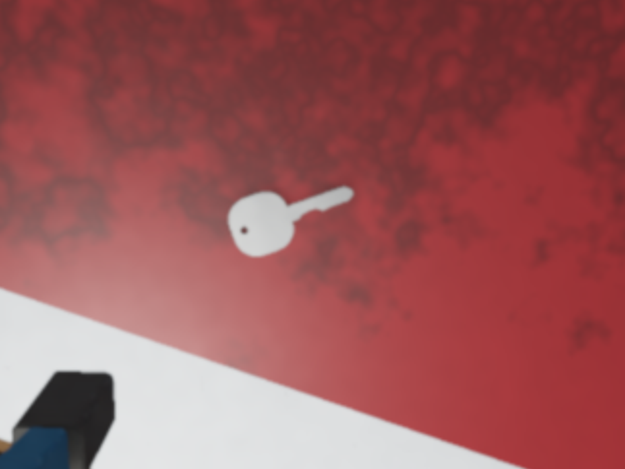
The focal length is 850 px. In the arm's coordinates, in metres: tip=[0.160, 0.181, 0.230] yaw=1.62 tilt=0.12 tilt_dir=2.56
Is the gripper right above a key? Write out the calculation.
Key: pixel (273, 218)
Where the gripper would land: (302, 211)
Error right in the image ~ -0.013 m
Error up in the image ~ -0.002 m
Image right, in the arm's axes = (cos(yaw), sin(yaw)) = (cos(1.62), sin(1.62)) = (-0.049, 0.999)
Image up, in the arm's axes = (-sin(yaw), cos(yaw)) = (-0.999, -0.049)
Move = error right * image right + error up * image up = -0.013 * (-0.049, 0.999) + (-0.002) * (-0.999, -0.049) = (0.003, -0.013) m
Target = tip + move = (0.160, 0.181) + (0.003, -0.013) = (0.163, 0.168) m
Distance to move = sqrt(0.003**2 + (-0.013)**2) = 0.013 m
Lined up (within 0.02 m)? 0.013 < 0.02, so yes
